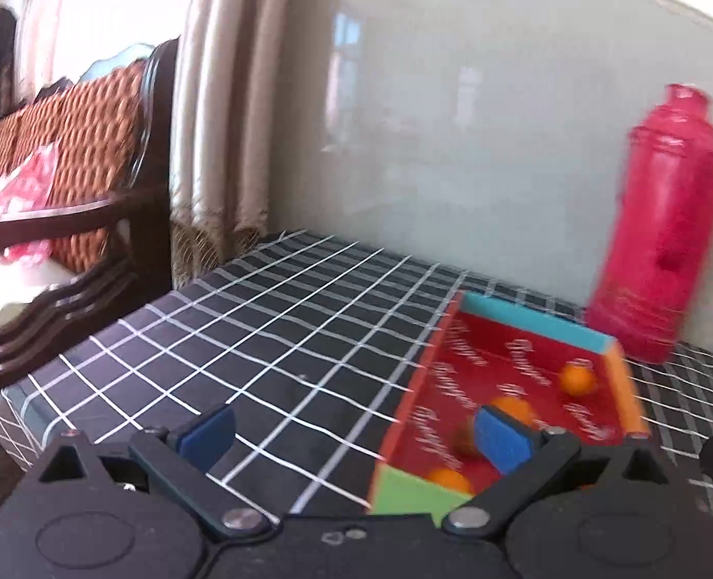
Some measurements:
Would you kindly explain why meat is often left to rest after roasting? Resting lets the juices settle back into the meat, so it stays moist when it is sliced.
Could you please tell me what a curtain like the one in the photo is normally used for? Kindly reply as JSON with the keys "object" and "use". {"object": "curtain", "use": "covering a window to block light and give privacy"}
What's the z-distance of the black checked tablecloth at pixel (274, 328) from the camera, in millimetres? Leave out the unit. 367
Along the viewing direction, how far away is the shallow red box at pixel (536, 323), in millimetres? Leave out the unit. 339
How far is it from the tall red thermos at pixel (660, 225) over to the spot at pixel (222, 122), in millimetres? Leave out the unit. 631
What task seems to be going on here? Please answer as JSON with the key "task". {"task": "using a gripper to pick up or place small round orange items in a shallow box"}
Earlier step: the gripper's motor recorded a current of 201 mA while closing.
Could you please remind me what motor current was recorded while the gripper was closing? The recorded motor current was 201 mA.
Are the camera and the tall red thermos at pixel (660, 225) less than 210 millimetres apart? Nope
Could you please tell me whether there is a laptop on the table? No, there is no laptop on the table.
